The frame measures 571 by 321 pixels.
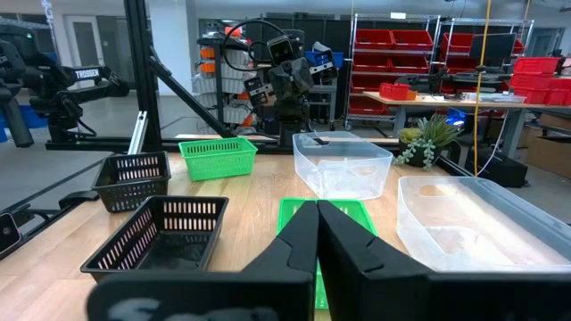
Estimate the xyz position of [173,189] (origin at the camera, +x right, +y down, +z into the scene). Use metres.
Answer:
(-0.211, 0.050, 0.537)

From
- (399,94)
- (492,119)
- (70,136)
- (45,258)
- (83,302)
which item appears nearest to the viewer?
(83,302)

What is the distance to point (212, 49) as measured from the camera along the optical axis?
2.42 m

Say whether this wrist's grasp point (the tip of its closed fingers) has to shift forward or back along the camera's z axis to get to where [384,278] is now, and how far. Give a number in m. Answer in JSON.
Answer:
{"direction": "back", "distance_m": 0.058}

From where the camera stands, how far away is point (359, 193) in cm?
51.3

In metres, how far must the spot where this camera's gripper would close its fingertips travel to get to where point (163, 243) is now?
0.33

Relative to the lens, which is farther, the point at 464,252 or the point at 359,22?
the point at 359,22

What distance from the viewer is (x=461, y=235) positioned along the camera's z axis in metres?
0.41

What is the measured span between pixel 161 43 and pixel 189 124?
4.946 ft

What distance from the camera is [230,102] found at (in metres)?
2.50

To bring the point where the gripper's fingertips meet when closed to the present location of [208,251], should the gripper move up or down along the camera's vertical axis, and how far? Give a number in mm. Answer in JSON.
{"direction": "down", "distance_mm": 74}

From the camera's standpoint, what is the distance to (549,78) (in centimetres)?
213.9

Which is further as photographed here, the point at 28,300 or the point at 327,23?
the point at 327,23

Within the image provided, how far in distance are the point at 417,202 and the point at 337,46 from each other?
3.70 m

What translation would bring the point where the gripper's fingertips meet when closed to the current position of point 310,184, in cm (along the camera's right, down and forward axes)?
(3.2, 2.2, 43.5)

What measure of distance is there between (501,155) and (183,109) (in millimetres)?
3808

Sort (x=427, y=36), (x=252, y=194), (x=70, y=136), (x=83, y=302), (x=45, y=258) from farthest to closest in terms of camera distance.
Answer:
(x=427, y=36), (x=70, y=136), (x=252, y=194), (x=45, y=258), (x=83, y=302)

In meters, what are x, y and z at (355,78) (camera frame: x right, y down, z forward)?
(0.844, -1.053, 3.629)

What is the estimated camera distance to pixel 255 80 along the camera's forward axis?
22.94 inches

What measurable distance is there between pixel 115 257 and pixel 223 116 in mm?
2283

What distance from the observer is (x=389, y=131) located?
3.59 meters

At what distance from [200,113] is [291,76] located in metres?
0.28

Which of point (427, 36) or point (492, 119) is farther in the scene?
point (427, 36)

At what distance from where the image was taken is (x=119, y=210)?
450 millimetres

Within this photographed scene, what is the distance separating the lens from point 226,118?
2.54 meters

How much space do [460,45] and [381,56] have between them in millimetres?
953

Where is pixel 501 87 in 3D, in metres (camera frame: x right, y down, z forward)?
(2.220, -0.774, 2.989)
